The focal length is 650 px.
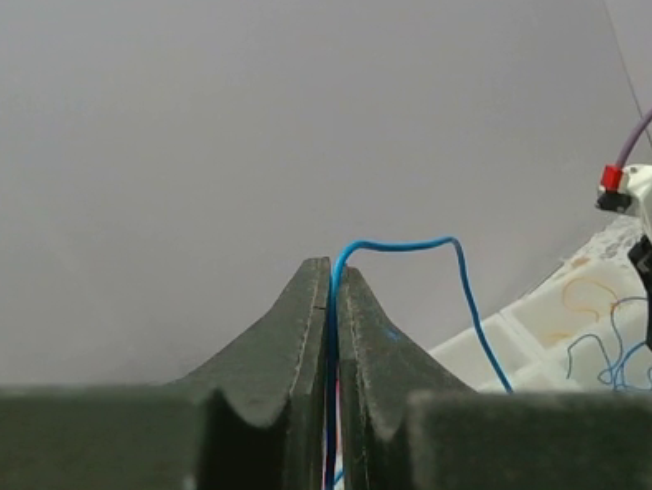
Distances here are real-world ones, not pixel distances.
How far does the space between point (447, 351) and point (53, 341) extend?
0.452 m

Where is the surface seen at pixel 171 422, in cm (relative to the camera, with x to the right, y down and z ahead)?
(-0.8, 0.9, 3.4)

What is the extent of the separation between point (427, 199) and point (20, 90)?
0.506 metres

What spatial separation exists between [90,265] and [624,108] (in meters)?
0.816

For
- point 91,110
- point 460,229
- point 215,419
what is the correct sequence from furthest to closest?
point 460,229 → point 91,110 → point 215,419

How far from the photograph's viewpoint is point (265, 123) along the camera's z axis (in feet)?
2.478

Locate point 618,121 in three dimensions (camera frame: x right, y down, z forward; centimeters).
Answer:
(45.9, -19.3, 99.5)

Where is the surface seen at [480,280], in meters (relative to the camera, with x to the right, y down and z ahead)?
(0.223, 0.050, 0.934)

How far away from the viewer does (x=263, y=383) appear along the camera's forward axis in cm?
8.1

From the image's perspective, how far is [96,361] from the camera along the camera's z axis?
2.374 feet

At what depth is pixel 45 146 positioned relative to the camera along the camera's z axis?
0.661m

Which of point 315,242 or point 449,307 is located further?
point 449,307

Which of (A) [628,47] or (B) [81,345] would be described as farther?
(A) [628,47]

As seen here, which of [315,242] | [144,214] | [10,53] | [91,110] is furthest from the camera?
[315,242]

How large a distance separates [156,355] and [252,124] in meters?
0.285

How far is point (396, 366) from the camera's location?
87 millimetres

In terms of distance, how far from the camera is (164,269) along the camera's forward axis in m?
0.737

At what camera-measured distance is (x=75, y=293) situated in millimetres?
701

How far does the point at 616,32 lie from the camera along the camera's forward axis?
957 millimetres

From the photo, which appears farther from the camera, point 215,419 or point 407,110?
point 407,110

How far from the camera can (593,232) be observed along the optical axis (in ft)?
3.314

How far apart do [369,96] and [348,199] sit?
0.432 ft

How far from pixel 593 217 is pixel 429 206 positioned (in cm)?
30.9
